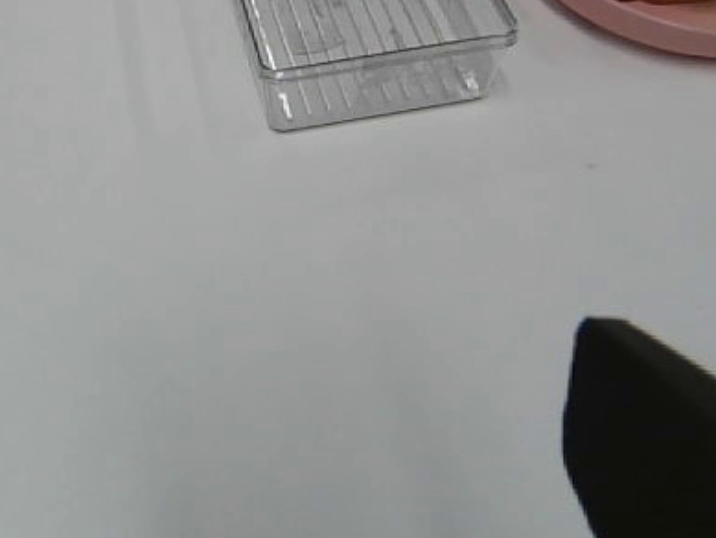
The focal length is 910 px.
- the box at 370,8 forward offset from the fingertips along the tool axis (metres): 0.430
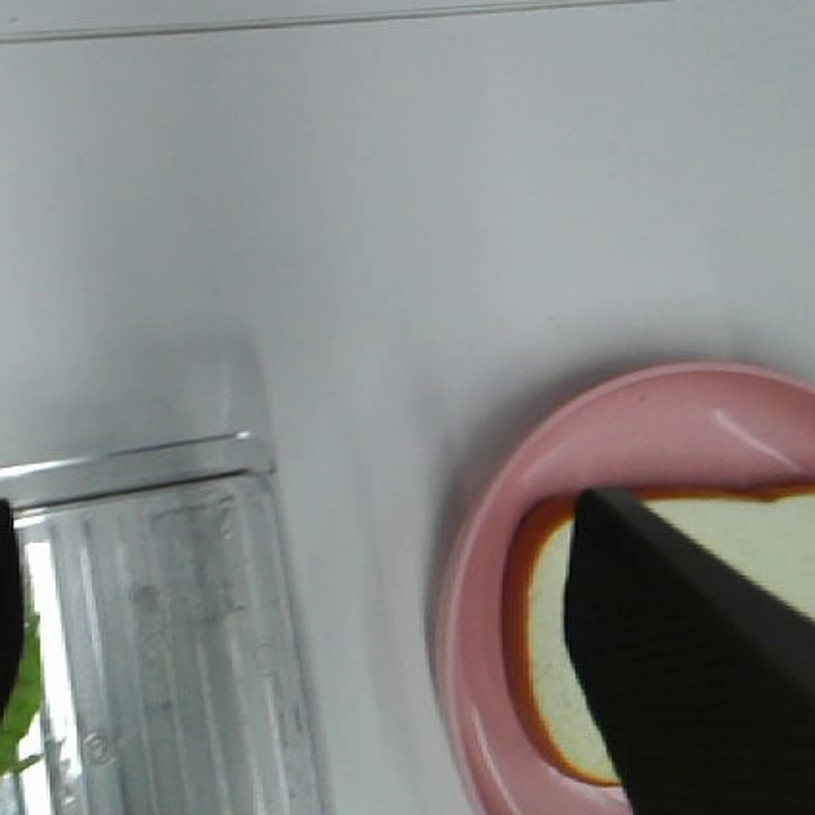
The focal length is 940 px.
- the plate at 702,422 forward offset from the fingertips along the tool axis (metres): 0.217
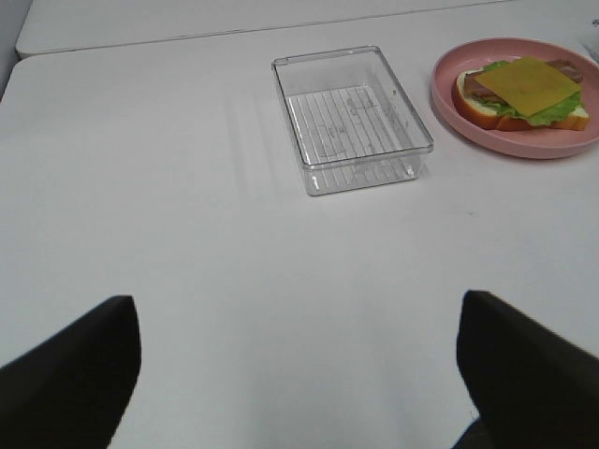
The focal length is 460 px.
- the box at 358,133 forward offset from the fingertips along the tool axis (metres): 0.430
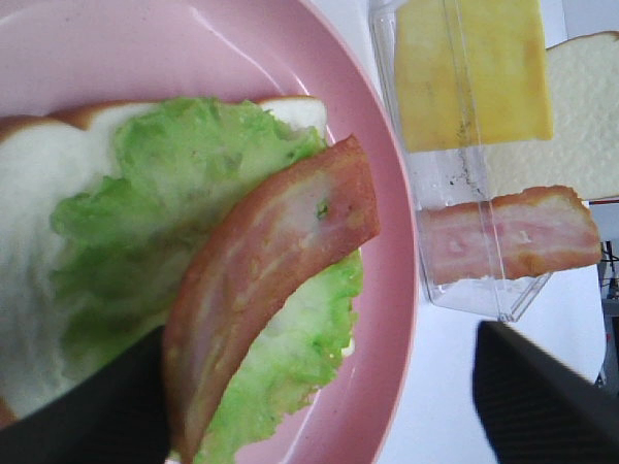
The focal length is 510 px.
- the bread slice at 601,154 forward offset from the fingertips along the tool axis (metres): 0.211
